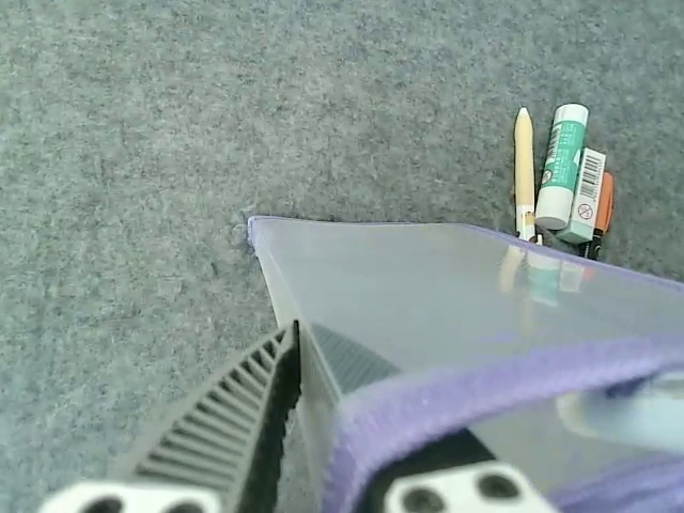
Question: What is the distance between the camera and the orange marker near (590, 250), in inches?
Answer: I'd estimate 12.0 inches.

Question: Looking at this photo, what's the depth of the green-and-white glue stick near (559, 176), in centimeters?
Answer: It's 29.9 centimeters away.

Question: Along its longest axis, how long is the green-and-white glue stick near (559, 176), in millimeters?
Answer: Best guess, 83 millimeters.

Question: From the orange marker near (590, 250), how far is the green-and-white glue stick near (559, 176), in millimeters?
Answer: About 51 millimeters apart.

